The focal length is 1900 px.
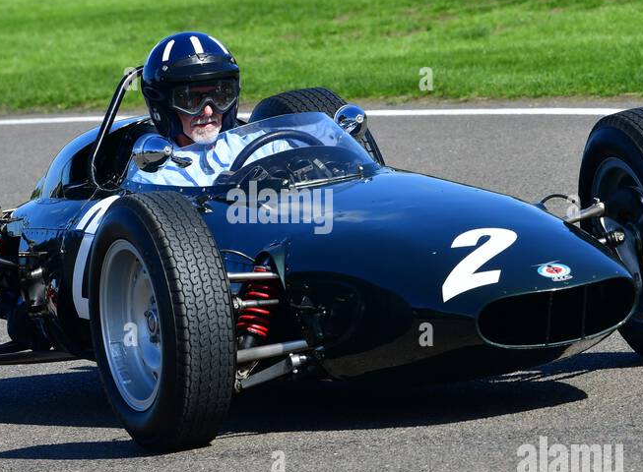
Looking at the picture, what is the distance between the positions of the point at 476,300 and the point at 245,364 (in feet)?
2.93

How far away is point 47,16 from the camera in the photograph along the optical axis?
25.4 m

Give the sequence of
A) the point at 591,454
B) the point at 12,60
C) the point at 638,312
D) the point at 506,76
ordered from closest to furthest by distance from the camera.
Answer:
the point at 591,454
the point at 638,312
the point at 506,76
the point at 12,60

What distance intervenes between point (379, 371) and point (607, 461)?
973 millimetres

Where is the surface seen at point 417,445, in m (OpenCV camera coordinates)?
(0.32, 0.70, 6.37)

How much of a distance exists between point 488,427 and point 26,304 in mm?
2375

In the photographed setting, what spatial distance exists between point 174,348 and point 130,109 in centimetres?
1147

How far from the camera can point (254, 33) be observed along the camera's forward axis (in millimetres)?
21855

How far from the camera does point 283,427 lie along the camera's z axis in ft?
22.6

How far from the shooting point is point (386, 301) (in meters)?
6.52

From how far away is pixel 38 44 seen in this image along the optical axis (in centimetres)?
2312

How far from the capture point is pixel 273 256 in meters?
6.87

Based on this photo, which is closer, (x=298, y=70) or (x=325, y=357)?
(x=325, y=357)

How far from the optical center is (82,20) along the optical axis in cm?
2454

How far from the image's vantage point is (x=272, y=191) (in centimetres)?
723

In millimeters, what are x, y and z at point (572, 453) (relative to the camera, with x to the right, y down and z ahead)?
(799, 694, 6064)

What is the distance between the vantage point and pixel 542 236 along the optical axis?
660 centimetres

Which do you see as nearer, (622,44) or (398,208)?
(398,208)

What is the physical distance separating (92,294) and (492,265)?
155cm

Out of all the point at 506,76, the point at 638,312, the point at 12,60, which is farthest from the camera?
the point at 12,60

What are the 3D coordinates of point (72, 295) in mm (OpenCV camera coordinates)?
(-1009, 241, 7681)

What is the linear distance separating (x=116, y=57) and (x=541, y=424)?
49.5 feet

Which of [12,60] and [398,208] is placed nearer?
[398,208]
